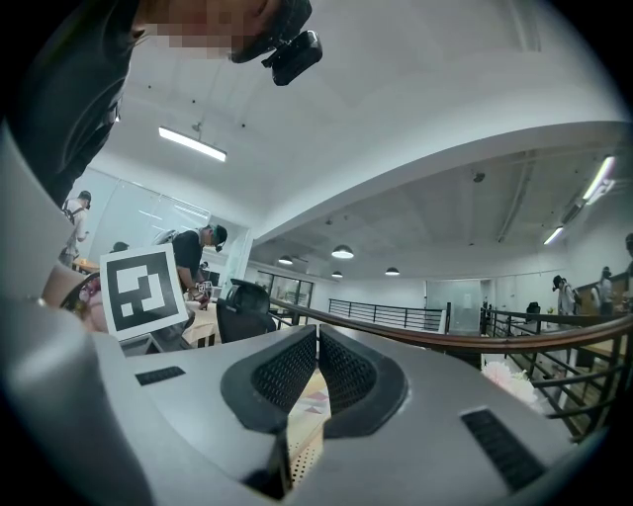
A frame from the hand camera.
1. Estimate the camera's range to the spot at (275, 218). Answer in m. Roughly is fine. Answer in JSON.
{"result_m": 2.8}
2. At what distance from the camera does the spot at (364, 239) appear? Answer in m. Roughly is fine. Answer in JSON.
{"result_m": 5.3}
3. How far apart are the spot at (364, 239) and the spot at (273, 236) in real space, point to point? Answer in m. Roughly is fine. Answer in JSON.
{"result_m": 3.5}
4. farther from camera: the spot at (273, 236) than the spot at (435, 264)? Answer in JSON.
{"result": false}
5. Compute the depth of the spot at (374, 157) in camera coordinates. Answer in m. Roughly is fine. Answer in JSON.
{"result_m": 1.3}
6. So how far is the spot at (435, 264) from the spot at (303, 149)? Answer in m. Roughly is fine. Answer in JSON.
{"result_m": 5.8}
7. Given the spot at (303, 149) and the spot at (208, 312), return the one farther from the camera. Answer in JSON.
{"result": "spot at (303, 149)"}
